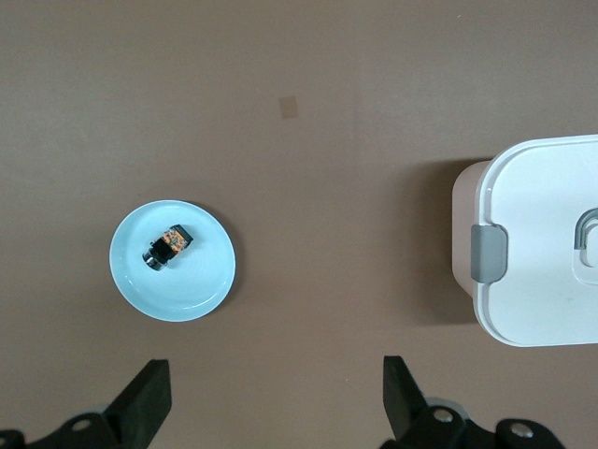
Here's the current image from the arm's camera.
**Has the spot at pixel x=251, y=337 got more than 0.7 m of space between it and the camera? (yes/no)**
no

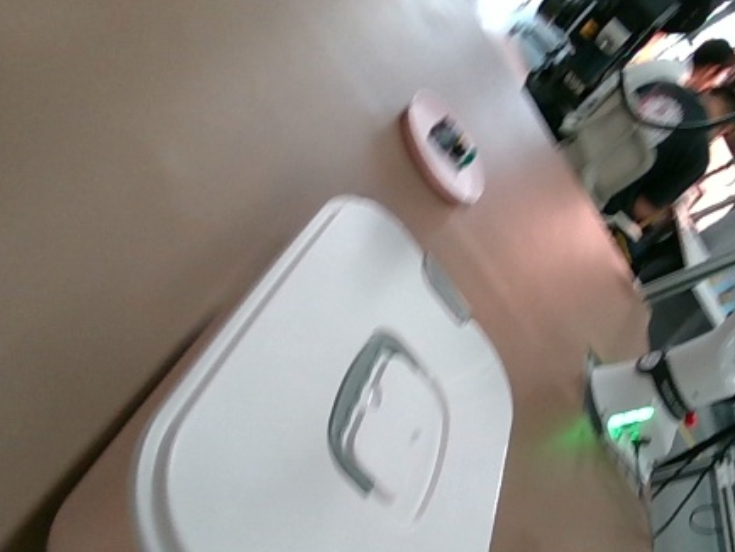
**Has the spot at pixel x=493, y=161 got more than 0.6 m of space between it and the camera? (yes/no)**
yes

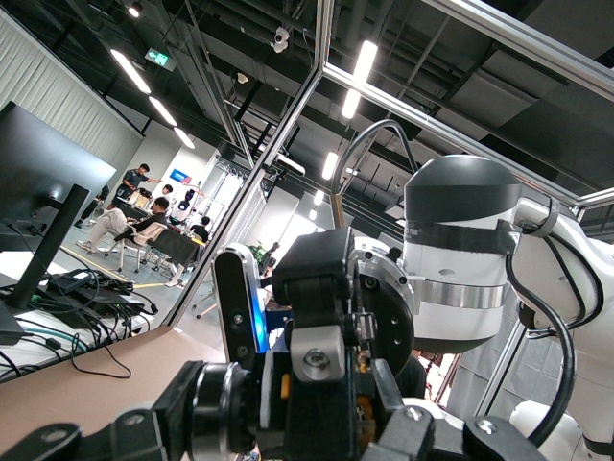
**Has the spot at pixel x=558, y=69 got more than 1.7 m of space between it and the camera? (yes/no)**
no

